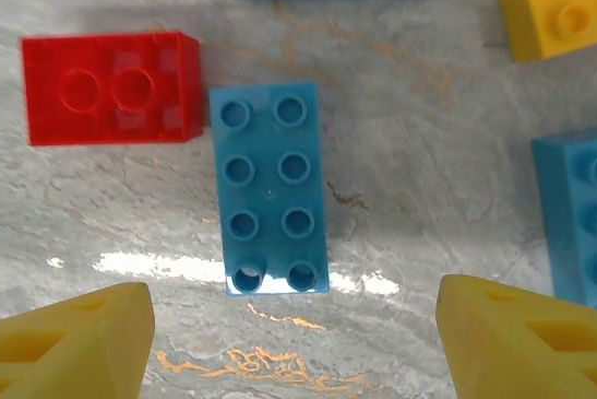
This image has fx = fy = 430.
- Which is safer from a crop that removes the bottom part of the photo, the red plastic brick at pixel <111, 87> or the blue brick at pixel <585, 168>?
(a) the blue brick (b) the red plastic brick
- (b)
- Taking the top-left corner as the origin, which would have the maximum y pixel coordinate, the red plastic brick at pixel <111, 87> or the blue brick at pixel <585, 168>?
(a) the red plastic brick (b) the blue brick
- (b)
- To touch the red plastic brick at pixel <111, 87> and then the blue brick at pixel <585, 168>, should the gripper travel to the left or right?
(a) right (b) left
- (a)
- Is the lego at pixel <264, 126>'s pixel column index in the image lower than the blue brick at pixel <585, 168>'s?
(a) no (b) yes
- (b)
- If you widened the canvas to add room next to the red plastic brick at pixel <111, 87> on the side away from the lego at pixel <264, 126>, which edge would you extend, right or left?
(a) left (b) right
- (a)
